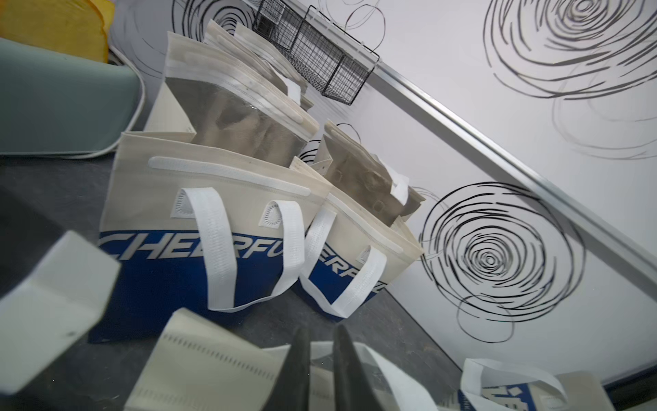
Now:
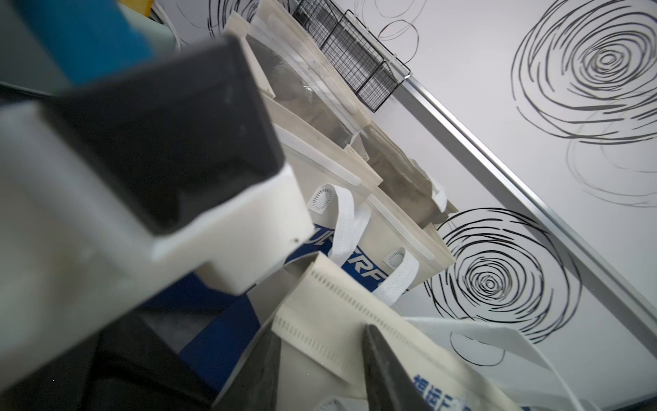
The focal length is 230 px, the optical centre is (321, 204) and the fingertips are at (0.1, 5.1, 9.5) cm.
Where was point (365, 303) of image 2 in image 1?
[231, 353]
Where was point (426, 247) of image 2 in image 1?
[393, 241]
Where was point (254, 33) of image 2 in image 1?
[175, 74]
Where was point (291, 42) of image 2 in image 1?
[221, 69]
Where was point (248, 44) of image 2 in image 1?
[167, 87]
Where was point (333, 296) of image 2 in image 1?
[194, 353]
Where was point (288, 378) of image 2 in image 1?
out of view
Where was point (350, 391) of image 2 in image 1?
out of view
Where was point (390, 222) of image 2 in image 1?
[356, 221]
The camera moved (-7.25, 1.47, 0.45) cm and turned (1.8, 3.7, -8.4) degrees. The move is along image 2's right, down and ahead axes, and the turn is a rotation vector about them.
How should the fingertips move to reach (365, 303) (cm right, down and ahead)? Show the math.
In image 1: (231, 353)
Lens distortion: small
With the camera's turn undone = (231, 353) rotated by (-1.8, -3.7, 8.4) degrees = (189, 352)
Parallax in x = 189 - 365 = -176 px
Pixels from centre = 189 - 321 = -132 px
Depth = (focal length * move right - pixels from centre * move ahead) / parallax = (230 * (-7.25) - (-132) * 0.45) / (-176) = (-1667.5 - (-59.4)) / (-176) = -1608.1 / (-176) = 9.1 cm
Right of the camera: about 1.7 cm
Down from the camera: about 3.7 cm
Offset = (right, down, depth) - fingertips = (1.7, 3.7, 9.1) - (0.1, 5.1, 9.5) = (1.6, -1.4, -0.4) cm
Would closing now pinch that exact spot? maybe
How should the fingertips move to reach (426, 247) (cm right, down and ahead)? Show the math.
In image 1: (393, 241)
Lens distortion: small
With the camera's turn undone = (393, 241) rotated by (-1.8, -3.7, 8.4) degrees = (371, 257)
Parallax in x = 371 - 426 = -55 px
Pixels from centre = 371 - 321 = 50 px
Depth = (focal length * move right - pixels from centre * move ahead) / parallax = (230 * (-7.25) - 50 * 0.45) / (-55) = (-1667.5 - 22.5) / (-55) = -1690 / (-55) = 30.7 cm
Right of the camera: about 14.0 cm
Down from the camera: about 5.3 cm
Offset = (right, down, depth) - fingertips = (14.0, 5.3, 30.7) - (0.1, 5.1, 9.5) = (13.9, 0.2, 21.2) cm
Would closing now pinch that exact spot? no
